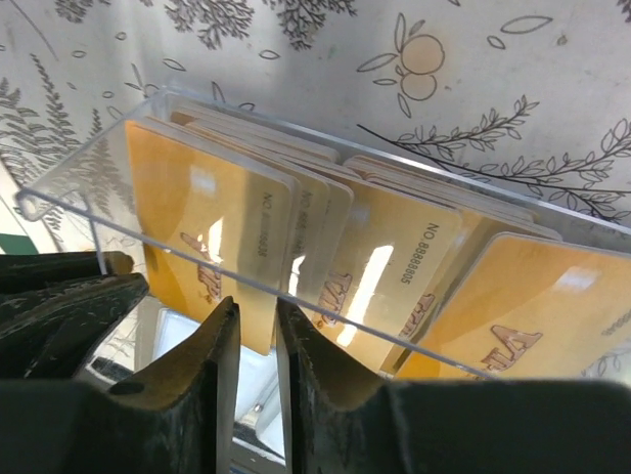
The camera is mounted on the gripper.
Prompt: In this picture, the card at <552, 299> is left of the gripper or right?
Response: Right

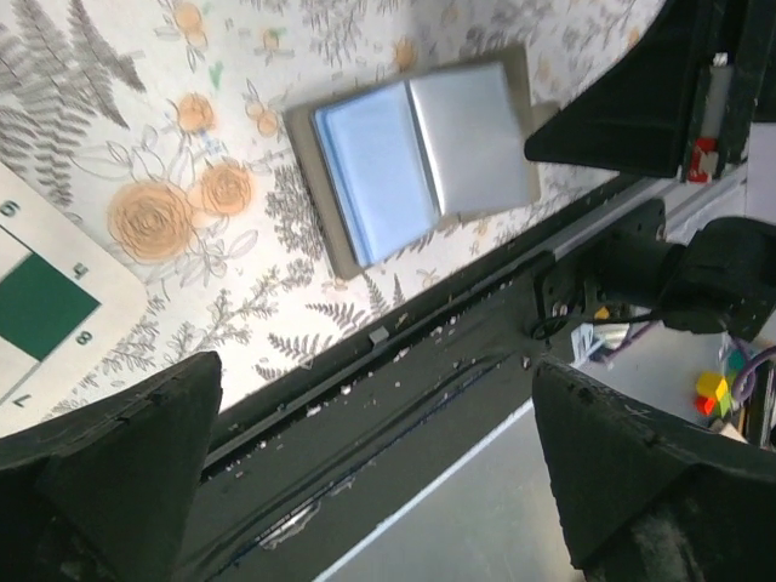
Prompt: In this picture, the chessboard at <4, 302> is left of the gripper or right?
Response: Left

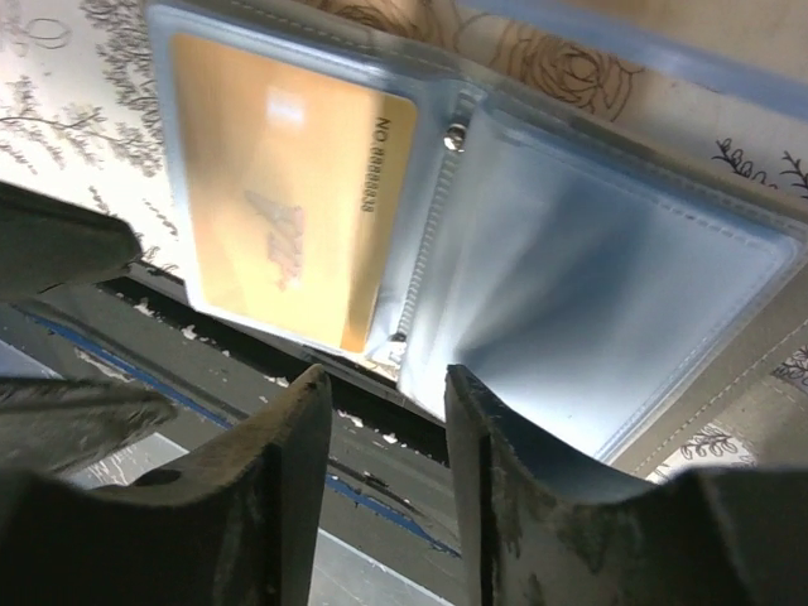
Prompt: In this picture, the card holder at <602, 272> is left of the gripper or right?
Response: Right

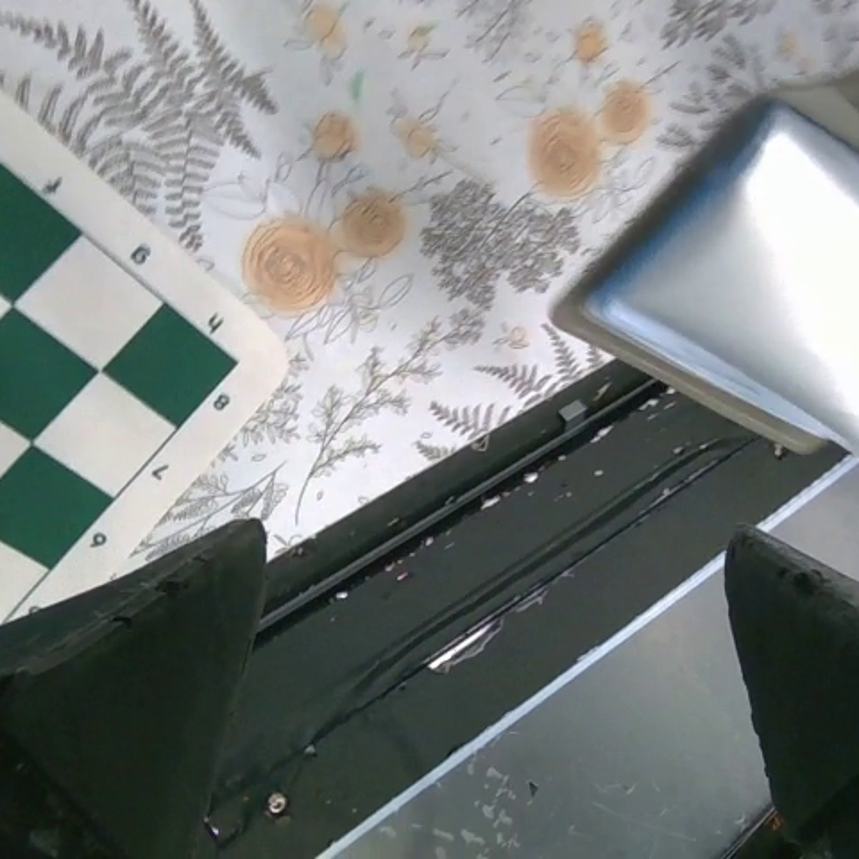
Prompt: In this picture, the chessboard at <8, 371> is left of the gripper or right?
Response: Left

